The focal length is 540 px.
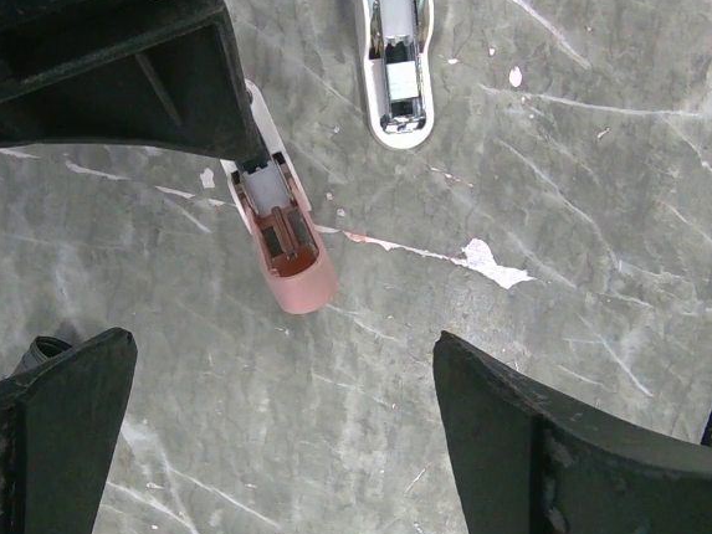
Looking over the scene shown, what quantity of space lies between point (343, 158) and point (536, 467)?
17.5 cm

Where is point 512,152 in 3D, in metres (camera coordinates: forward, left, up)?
(0.247, -0.069, 0.051)

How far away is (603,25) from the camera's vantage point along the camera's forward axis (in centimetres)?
24.6

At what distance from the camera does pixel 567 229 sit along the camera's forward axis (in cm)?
25.3

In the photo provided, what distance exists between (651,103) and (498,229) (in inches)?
3.43

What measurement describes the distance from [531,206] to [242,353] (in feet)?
0.48

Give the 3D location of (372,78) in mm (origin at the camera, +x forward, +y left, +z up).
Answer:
(227, -6, 79)

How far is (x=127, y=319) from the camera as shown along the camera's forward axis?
0.765 feet

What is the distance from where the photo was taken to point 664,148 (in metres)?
0.26

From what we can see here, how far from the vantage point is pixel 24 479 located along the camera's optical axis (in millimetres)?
85

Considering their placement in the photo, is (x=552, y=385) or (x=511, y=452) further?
(x=552, y=385)

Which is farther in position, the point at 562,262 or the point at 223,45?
the point at 562,262

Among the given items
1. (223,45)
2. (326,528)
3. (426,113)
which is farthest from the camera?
(326,528)

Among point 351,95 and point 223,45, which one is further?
point 351,95

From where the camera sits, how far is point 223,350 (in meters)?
0.24

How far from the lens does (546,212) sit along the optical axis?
9.89 inches

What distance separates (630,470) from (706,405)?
249 millimetres

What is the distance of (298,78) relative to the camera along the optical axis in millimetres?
233

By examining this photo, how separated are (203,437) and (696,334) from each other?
235 millimetres

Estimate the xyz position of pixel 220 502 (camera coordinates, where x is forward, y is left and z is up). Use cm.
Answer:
(24.5, 6.4, -11.1)

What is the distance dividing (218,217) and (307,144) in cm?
5.1

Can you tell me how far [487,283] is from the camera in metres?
0.25

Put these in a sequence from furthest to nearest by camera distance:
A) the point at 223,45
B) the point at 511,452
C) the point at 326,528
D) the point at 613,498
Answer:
the point at 326,528, the point at 223,45, the point at 511,452, the point at 613,498
